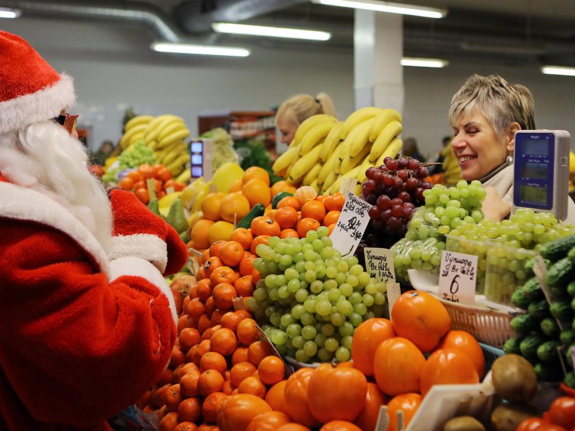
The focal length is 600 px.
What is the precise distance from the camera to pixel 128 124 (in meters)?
7.11

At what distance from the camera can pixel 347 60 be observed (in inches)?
623

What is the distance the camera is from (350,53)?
15637 mm

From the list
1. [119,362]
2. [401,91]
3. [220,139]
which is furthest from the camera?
[401,91]

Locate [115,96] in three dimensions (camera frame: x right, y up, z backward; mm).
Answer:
(-3818, 2647, -13247)

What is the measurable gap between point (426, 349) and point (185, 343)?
1061mm

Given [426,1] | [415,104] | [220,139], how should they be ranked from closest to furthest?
[220,139] < [426,1] < [415,104]

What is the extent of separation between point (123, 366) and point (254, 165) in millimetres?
3694

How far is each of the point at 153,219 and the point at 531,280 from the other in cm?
92

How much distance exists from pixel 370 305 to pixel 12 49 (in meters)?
1.14

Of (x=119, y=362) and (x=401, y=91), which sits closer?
(x=119, y=362)

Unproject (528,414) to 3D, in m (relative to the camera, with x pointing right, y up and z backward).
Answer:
(0.45, -0.37, -1.12)

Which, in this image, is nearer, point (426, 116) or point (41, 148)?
point (41, 148)

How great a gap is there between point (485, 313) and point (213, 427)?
0.89 metres

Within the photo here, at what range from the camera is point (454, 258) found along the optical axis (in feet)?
4.92

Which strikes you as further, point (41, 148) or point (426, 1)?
point (426, 1)

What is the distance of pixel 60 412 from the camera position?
1218 mm

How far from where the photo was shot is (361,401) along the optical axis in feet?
4.29

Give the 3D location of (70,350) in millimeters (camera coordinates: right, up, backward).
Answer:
(-417, -260, -1144)

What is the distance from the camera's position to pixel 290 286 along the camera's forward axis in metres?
1.75

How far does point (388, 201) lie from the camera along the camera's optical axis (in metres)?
1.93

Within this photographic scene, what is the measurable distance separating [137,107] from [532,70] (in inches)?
429

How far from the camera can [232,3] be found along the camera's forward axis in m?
10.2
